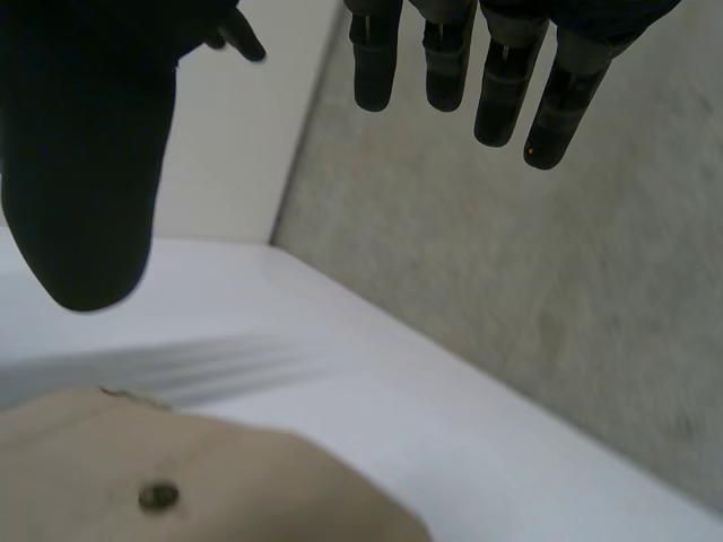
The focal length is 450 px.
| closest to lens, the surface at (594,436) or the surface at (453,190) | The surface at (594,436) |
| closest to lens, the surface at (383,306) or the surface at (670,368) | The surface at (670,368) |
